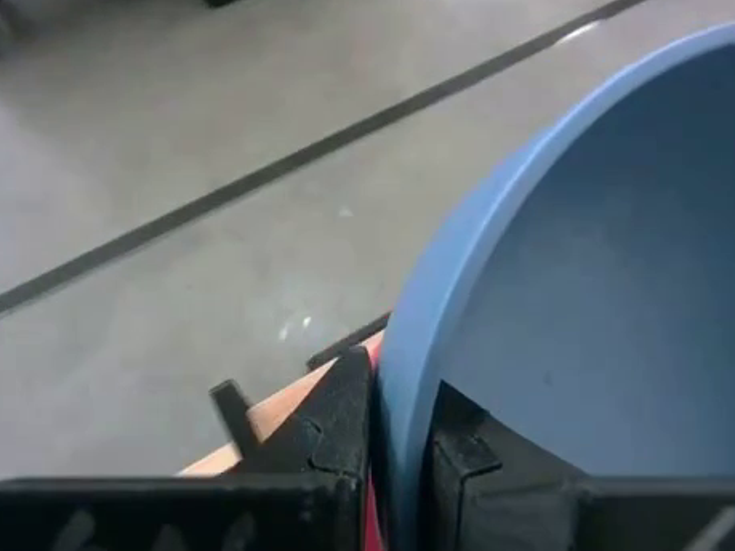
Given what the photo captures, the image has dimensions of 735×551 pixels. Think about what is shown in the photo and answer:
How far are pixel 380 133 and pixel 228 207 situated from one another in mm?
566

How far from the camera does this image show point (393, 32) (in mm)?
2129

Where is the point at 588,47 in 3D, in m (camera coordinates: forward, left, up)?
(1.907, -0.784, 0.815)

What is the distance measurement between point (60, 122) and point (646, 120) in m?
2.419

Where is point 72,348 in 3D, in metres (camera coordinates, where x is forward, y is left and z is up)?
(1.390, 0.828, -0.205)

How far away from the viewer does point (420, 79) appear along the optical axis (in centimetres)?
194.6

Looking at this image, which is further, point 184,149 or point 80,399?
point 184,149

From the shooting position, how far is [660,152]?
13.1cm

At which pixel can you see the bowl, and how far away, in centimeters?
(644, 274), 14.5 centimeters

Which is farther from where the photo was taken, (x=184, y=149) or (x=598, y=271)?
(x=184, y=149)

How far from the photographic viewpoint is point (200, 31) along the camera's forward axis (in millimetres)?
2285

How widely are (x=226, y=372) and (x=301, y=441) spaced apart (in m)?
1.312

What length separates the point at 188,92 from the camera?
80.70 inches

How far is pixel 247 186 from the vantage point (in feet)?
5.647

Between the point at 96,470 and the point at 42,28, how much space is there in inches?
93.35

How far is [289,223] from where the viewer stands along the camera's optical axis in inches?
61.67

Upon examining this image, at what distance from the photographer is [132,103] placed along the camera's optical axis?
6.742 ft

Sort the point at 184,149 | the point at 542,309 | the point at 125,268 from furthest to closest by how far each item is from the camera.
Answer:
1. the point at 184,149
2. the point at 125,268
3. the point at 542,309
